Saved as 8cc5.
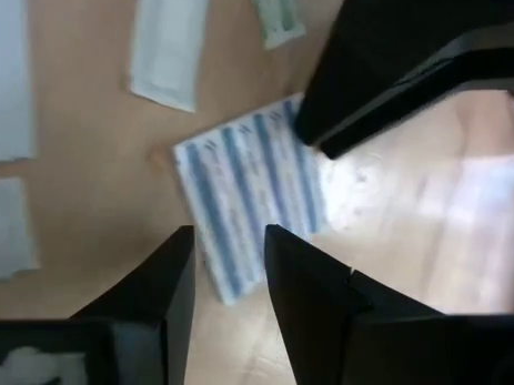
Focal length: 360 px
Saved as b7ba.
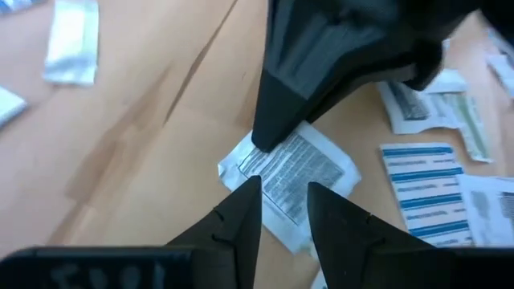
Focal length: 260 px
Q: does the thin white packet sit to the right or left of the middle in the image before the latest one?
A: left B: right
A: A
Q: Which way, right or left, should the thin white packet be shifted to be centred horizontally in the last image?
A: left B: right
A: B
